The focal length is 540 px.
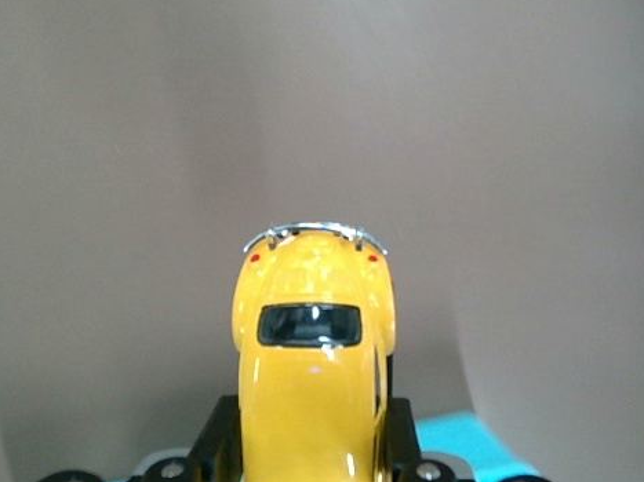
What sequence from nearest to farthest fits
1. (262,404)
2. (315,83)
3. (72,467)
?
1. (262,404)
2. (315,83)
3. (72,467)

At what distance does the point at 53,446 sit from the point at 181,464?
1.087 ft

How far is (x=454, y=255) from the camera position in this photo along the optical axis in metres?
0.38

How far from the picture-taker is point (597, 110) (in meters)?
0.37

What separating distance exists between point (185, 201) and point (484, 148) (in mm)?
214

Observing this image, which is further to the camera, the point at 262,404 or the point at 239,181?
the point at 239,181

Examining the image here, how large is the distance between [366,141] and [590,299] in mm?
202

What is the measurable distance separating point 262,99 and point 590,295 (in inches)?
10.87

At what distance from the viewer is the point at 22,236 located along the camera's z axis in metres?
0.38

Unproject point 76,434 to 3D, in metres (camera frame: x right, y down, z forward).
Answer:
(-0.176, 0.139, 0.393)

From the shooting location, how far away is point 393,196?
37.6cm

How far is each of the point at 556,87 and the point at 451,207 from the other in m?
0.11

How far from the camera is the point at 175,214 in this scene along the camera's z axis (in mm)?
378

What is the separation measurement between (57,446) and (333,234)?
341 mm

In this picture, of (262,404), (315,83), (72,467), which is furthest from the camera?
(72,467)

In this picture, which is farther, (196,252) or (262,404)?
(196,252)

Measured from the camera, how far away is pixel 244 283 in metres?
0.15

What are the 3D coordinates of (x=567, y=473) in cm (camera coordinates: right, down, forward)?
(18.6, 17.6, 39.4)

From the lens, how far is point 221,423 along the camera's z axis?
0.14 meters

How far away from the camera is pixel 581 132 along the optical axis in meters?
0.37

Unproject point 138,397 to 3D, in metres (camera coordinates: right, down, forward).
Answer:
(-0.131, 0.112, 0.390)

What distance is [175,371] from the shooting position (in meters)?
0.39

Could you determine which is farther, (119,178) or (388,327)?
(119,178)
